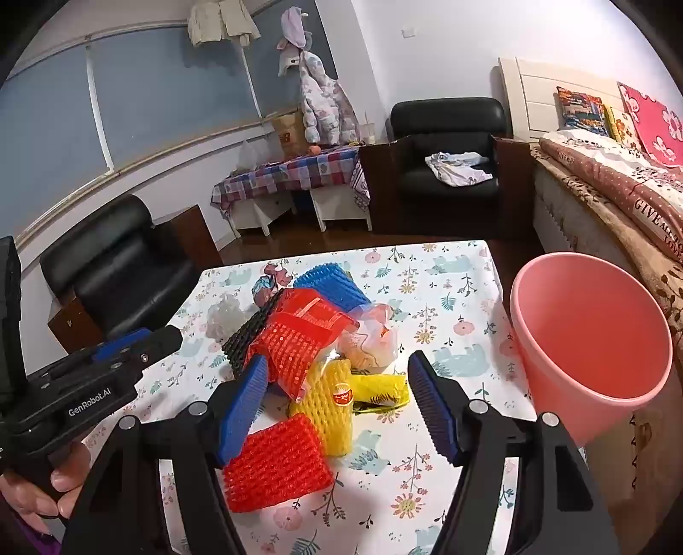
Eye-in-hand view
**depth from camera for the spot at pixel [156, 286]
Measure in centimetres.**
Roughly 96.5 cm from the viewpoint.

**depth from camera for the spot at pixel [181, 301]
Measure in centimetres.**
Roughly 102.2 cm from the viewpoint.

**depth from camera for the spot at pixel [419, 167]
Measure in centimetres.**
Roughly 130.5 cm from the viewpoint.

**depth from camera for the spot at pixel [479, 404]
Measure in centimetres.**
Roughly 7.1 cm from the viewpoint.

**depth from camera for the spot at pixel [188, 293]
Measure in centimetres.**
Roughly 105.7 cm from the viewpoint.

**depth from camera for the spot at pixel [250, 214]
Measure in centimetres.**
Roughly 195.3 cm from the viewpoint.

